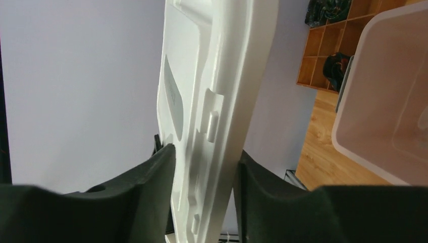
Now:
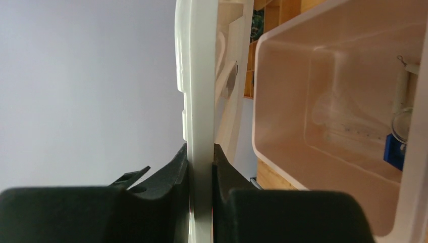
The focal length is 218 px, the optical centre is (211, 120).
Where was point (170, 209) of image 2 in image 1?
on the gripper
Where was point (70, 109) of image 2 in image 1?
[119, 68]
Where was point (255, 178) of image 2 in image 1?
[292, 171]
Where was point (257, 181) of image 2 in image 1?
[295, 174]
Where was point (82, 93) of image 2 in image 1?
[133, 54]
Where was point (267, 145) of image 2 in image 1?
[350, 139]
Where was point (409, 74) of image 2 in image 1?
out of view
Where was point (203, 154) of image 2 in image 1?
moved
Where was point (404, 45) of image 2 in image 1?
out of view
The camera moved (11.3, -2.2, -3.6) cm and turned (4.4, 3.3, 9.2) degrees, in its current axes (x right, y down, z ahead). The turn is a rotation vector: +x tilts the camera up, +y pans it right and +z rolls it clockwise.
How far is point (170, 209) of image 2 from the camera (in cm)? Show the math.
Match in image 1: it moves with the camera, so can't triangulate
Depth ~ 6.2 cm
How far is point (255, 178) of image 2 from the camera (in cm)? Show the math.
Match in image 1: (292, 171)
Lens distortion: small
Without the rotation = (292, 171) rotated by (-4.4, -3.3, -9.2) degrees = (288, 175)
Shift in x = 288 - 255 = 33 px
Pixels from centre = 288 - 211 = 77 px
Depth = (focal length * move right - pixels from centre * move ahead) / shift = (218 * 11.3 - 77 * (-3.6)) / 33 = (2463.4 - (-277.2)) / 33 = 2740.6 / 33 = 83.0 cm
